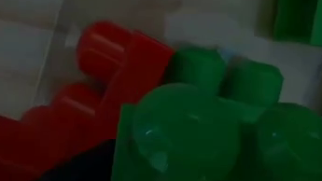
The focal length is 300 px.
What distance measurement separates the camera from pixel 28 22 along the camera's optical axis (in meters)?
0.16

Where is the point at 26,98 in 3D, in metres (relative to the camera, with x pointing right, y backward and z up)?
(-0.070, -0.165, -0.004)

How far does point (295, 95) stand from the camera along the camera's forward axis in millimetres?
179

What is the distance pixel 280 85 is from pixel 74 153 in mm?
104

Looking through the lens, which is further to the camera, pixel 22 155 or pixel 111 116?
pixel 111 116

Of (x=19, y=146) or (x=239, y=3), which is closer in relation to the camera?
(x=19, y=146)

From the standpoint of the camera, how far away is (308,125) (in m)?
0.08

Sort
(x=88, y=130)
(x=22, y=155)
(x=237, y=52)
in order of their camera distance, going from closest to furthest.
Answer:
1. (x=22, y=155)
2. (x=88, y=130)
3. (x=237, y=52)

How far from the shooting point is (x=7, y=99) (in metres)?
0.16

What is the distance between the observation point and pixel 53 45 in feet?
0.53

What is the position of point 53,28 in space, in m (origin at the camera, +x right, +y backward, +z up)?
(-0.053, -0.159, 0.031)

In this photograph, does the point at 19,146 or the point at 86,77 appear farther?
the point at 86,77

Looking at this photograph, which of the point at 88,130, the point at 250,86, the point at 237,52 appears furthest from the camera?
the point at 237,52

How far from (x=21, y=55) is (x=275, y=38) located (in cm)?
13.6

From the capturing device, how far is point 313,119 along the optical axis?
7.7 centimetres

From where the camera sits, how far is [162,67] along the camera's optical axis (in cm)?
13.3

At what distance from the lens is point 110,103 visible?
13.0 cm

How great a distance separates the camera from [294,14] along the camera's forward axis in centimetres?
15.5

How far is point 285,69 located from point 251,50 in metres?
0.03

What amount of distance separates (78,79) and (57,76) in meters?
0.01

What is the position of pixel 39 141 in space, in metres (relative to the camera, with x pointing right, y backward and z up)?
(-0.045, -0.116, -0.019)

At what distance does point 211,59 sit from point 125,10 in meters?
0.05

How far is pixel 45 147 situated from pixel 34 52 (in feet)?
0.21
